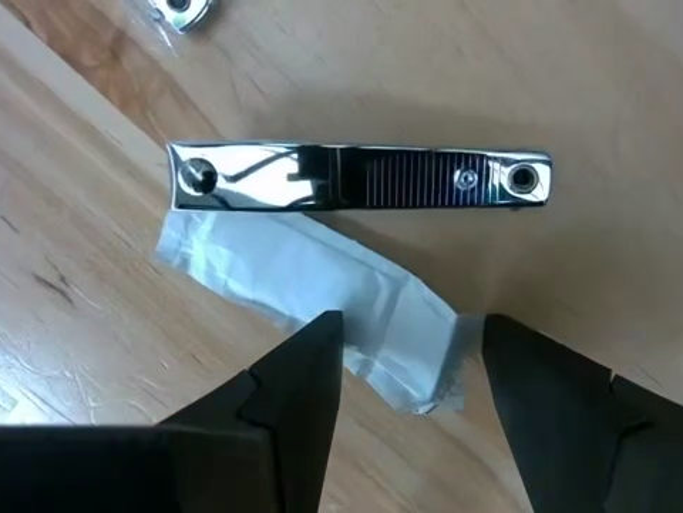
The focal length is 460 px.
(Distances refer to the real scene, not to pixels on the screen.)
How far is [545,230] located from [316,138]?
52mm

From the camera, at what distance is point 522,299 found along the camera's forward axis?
0.321 feet

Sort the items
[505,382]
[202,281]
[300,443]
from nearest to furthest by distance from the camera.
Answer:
[300,443], [505,382], [202,281]

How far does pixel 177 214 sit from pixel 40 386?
0.07 metres

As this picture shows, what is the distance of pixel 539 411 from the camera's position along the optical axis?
77 millimetres

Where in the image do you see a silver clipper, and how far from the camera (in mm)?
[359,177], 93 mm

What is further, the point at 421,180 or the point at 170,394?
the point at 170,394

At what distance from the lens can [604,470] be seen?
5.9cm

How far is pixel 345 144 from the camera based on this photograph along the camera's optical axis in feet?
0.30

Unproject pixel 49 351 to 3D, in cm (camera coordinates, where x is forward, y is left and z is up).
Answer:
(12.6, 7.7, -2.5)

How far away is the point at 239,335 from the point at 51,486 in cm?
7.7

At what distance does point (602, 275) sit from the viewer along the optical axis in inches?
3.67

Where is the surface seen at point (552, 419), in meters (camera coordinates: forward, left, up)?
(0.072, -0.034, -0.027)

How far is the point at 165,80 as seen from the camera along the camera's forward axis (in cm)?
10.4

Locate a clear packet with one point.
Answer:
(316, 307)

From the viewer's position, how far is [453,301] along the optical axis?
10.1 centimetres

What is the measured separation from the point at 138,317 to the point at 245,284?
0.03 meters

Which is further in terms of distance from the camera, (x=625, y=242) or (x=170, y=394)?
(x=170, y=394)

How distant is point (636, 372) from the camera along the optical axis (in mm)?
96
